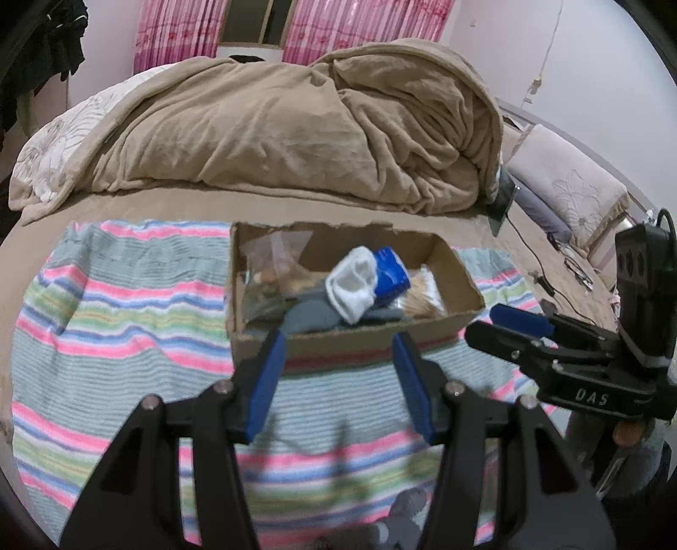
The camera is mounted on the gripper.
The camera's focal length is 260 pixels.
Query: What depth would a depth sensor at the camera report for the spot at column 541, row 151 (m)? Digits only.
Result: 0.952
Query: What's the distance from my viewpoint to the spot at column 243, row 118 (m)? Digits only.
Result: 0.369
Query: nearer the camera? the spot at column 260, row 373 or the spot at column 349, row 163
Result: spot at column 260, row 373
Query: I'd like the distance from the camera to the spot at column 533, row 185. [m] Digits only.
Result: 1.016
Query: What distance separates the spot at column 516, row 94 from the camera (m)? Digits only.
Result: 1.248
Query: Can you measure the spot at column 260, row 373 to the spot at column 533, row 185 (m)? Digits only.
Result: 1.502
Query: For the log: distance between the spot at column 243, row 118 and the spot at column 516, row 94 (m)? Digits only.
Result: 2.087
